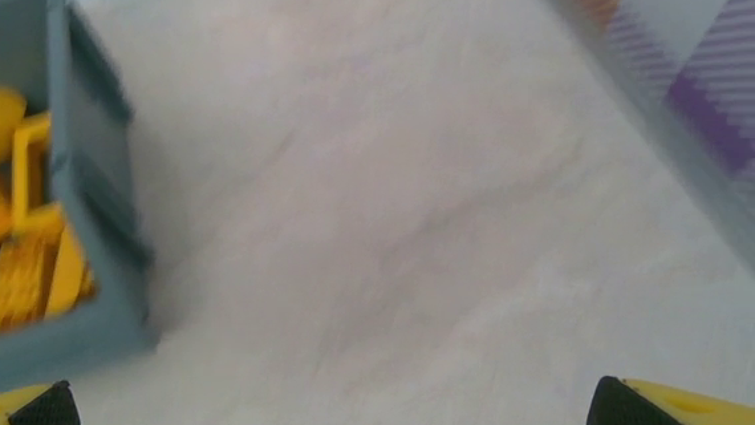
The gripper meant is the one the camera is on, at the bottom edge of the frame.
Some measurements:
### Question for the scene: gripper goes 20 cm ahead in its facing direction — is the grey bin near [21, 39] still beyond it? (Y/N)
Y

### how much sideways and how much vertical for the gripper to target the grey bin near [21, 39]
Move 22.0 cm to the left and 2.1 cm up to align with the grey bin near [21, 39].

